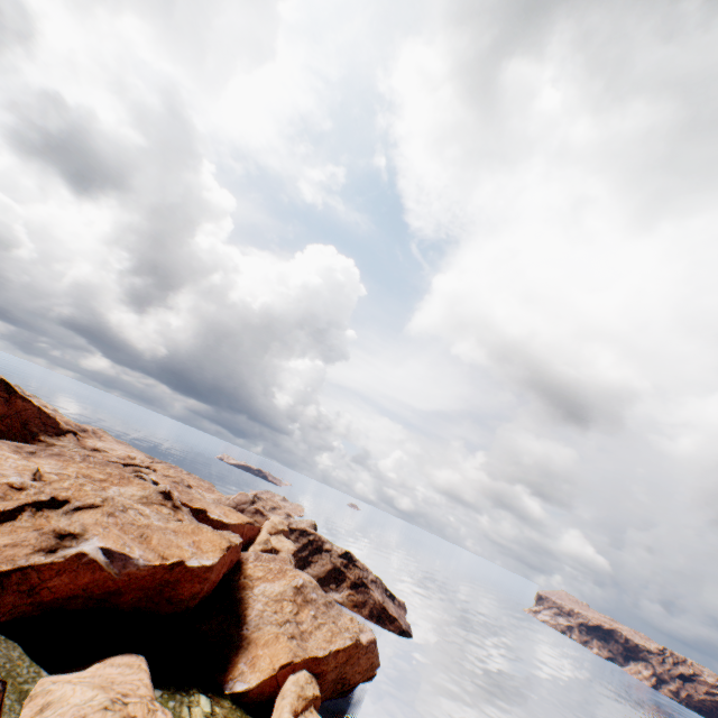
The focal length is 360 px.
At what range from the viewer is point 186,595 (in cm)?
4125

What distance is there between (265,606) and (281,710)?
61.9ft

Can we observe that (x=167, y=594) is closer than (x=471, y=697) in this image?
Yes

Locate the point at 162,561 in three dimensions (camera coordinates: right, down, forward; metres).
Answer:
(-20.70, 21.29, 37.75)

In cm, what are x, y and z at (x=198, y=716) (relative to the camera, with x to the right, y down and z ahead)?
(-1403, 3115, 3130)

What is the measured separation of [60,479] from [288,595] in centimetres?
3527

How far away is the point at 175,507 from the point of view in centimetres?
5891

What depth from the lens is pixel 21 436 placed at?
61094 mm

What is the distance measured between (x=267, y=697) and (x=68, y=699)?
23.8 m

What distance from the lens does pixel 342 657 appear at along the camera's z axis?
150 ft

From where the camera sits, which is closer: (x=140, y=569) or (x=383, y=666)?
(x=140, y=569)

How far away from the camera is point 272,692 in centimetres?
3869

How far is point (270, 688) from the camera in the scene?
38625 millimetres

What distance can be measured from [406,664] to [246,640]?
3782 cm

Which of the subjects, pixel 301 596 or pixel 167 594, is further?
pixel 301 596

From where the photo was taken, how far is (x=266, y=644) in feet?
141

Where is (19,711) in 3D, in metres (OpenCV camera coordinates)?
(-20.50, 21.31, 21.69)

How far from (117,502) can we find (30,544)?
14.7 m

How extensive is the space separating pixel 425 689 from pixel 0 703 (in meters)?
64.4

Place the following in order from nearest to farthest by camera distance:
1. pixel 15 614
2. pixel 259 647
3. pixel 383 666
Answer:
pixel 15 614
pixel 259 647
pixel 383 666

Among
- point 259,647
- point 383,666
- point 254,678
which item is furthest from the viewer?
point 383,666

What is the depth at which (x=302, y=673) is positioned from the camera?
40.1 metres

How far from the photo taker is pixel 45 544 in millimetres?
30469
